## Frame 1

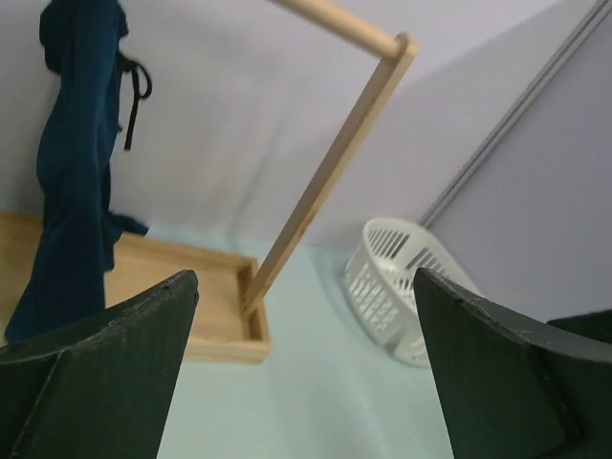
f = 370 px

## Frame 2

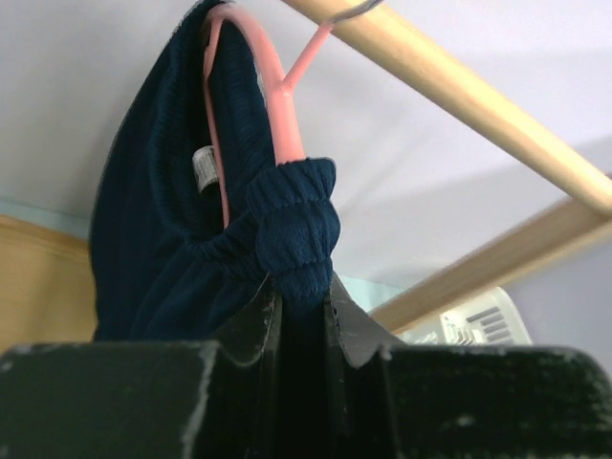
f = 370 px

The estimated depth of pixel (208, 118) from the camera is 20 centimeters.
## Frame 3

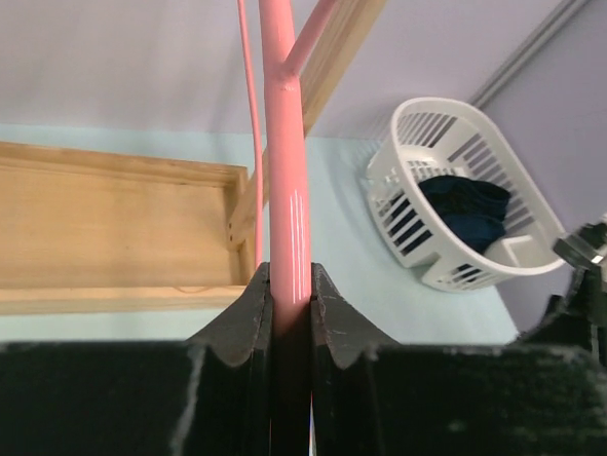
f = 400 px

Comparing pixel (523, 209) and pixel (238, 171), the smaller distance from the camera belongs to pixel (238, 171).
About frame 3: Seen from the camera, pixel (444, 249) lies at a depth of 67 centimeters.
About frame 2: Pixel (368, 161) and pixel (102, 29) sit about 39 centimeters from each other.
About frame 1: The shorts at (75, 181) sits 29 centimeters from the camera.
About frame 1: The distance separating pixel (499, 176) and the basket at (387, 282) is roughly 45 centimeters.
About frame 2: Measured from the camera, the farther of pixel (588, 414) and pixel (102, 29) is pixel (102, 29).
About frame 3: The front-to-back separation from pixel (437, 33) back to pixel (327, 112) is 11 centimeters.
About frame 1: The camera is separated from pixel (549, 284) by 86 centimeters.
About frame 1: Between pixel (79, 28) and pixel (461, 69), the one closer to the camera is pixel (79, 28).
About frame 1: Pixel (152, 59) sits 61 centimeters from the camera.
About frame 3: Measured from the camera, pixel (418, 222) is 70 centimeters away.
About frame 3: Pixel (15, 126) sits 62 centimeters from the camera.
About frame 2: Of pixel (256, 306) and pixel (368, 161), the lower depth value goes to pixel (256, 306).
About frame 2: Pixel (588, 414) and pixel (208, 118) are 20 centimeters apart.
